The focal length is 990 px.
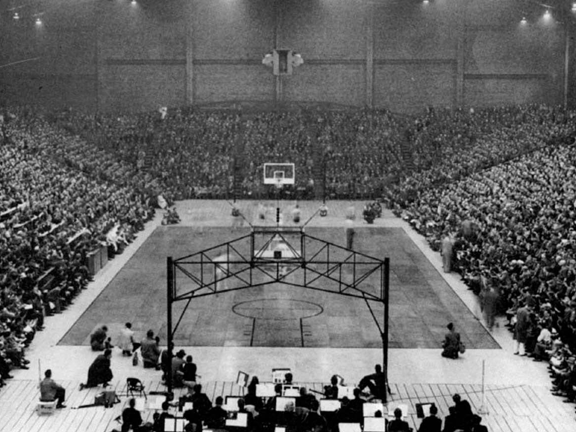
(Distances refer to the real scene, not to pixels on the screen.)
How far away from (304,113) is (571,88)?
19.5 m

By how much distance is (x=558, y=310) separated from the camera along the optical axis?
91.4 ft

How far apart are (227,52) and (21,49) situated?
15.9 metres

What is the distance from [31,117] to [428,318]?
150 feet

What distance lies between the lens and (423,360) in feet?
89.9

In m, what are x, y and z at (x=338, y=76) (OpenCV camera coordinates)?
(3.96, -10.93, 77.83)

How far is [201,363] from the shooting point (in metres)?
26.8

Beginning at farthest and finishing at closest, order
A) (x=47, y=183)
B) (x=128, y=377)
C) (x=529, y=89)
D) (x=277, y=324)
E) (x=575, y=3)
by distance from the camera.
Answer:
(x=529, y=89) → (x=575, y=3) → (x=47, y=183) → (x=277, y=324) → (x=128, y=377)

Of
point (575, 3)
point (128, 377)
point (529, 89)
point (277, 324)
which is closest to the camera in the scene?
point (128, 377)

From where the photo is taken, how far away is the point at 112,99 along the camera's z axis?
77716 mm

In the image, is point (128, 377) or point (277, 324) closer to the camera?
point (128, 377)

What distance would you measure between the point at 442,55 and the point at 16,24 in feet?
107

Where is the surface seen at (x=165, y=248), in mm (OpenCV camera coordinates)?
(-5719, 1510, 46027)

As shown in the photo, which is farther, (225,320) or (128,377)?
(225,320)

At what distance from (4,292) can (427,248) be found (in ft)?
76.3

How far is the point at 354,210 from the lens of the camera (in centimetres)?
5679

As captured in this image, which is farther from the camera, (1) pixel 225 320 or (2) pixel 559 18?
(2) pixel 559 18

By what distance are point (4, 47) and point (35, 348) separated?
50550 mm

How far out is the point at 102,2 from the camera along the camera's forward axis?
7620cm

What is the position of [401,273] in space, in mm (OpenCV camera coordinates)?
(4578, 2334, 40167)

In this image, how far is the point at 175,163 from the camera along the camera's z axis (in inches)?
2645

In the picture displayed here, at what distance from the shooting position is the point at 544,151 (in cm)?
5536

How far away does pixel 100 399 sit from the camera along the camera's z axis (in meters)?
23.0
